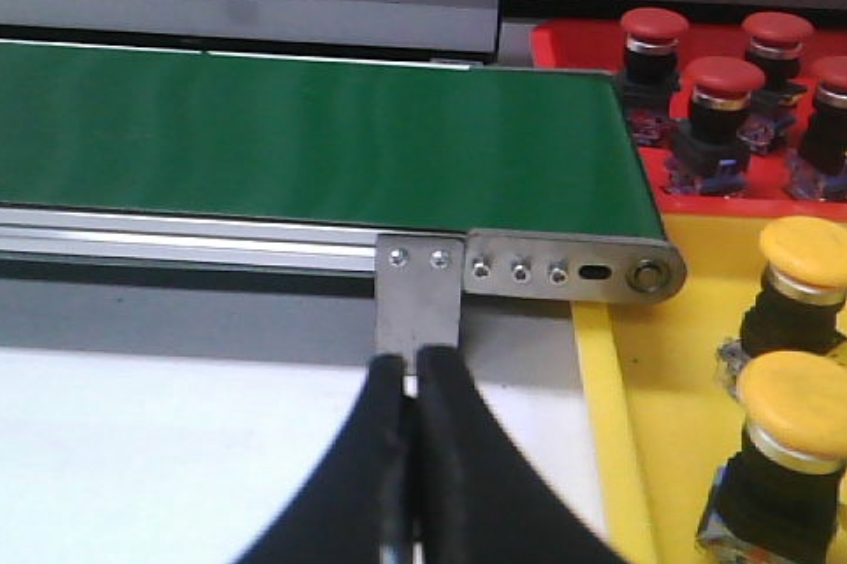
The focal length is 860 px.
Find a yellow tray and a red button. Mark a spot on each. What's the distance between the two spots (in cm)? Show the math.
Yellow tray: pixel (665, 422), depth ≈ 33.1 cm
Red button: pixel (649, 25), depth ≈ 48.8 cm
Offset in the image plane ≈ 18.4 cm
Depth offset = 48.8 - 33.1 = 15.7 cm
Straight-line distance = √(offset in the image plane² + depth offset²) = √(18.4² + 15.7²) = 24.2 cm
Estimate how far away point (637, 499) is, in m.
0.275
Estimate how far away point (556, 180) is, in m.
0.352
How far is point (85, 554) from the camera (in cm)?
27.9
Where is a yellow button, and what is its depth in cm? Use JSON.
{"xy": [796, 396], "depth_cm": 24.4}
